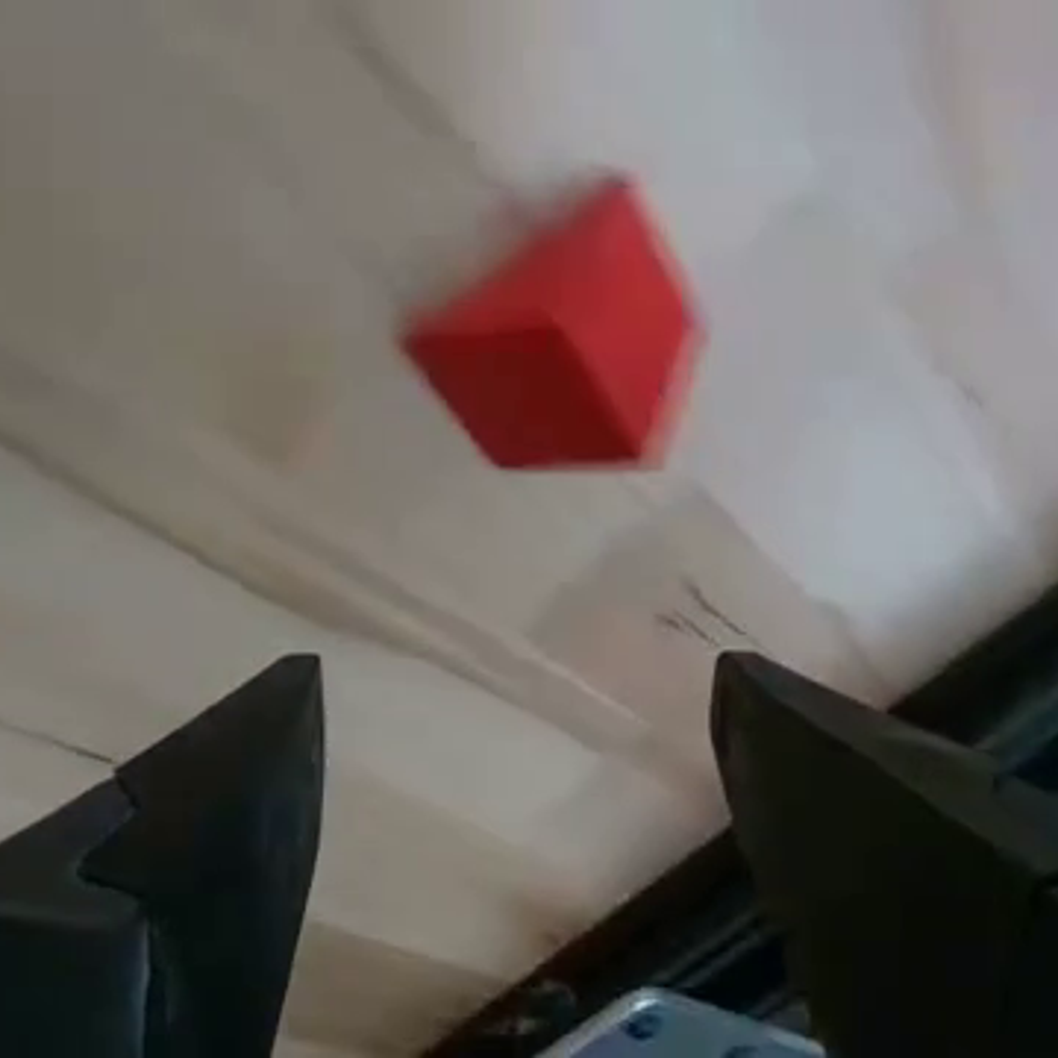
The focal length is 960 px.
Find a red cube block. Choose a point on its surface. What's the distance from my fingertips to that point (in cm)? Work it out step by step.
Where the fingertips would meet: at (537, 696), depth ≈ 10.9 cm
Red cube block: at (551, 354), depth ≈ 13.2 cm
Ahead = object depth - fingertip depth = 13.2 - 10.9 = 2.3 cm
Right of the fingertips ≈ 0.4 cm
Down from the fingertips ≈ -4.3 cm
Distance = √(ahead² + right² + down²) = √(2.3² + 0.4² + (-4.3)²) = 4.9 cm
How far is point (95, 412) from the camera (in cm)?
13.5
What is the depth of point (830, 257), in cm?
15.7
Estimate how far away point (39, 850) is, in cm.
6.3
